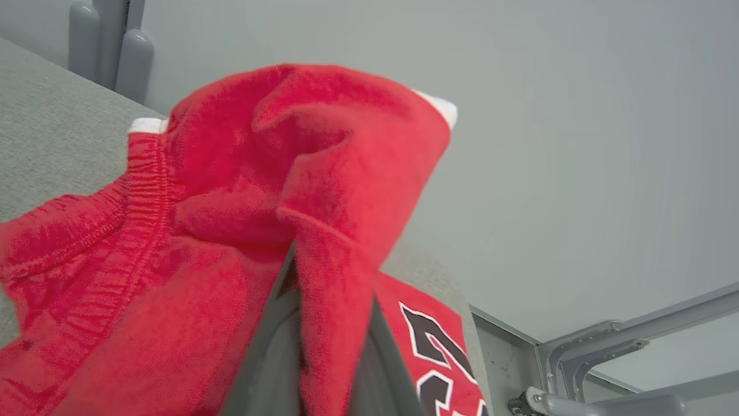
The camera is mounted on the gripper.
Between point (x=620, y=58) and point (x=609, y=240), the one that comes first in depth is point (x=620, y=58).
Comparing how far point (x=543, y=288) and point (x=10, y=111) are from the camera, the nearer is point (x=10, y=111).
The range from the camera to point (x=542, y=25) is 445 millimetres.
Of point (x=397, y=64) and point (x=629, y=159), the one farther from the camera is point (x=629, y=159).
In the real scene, point (x=543, y=288) and point (x=542, y=25) are separated by 562 millimetres, point to point.
